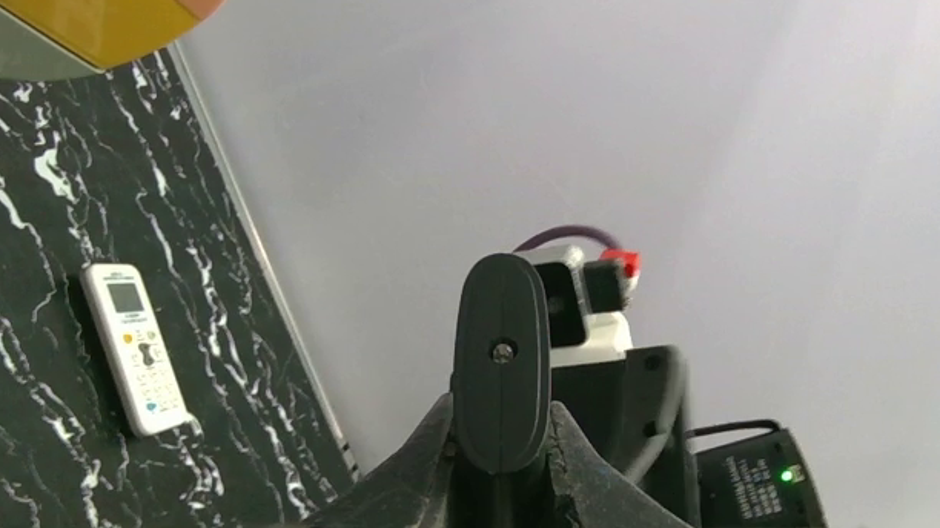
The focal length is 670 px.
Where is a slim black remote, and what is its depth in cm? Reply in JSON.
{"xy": [499, 356], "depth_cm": 10.2}
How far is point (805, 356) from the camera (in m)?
0.768
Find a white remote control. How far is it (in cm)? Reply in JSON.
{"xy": [135, 349], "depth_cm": 49.4}
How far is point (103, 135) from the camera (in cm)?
56.4
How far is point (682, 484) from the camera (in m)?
0.239
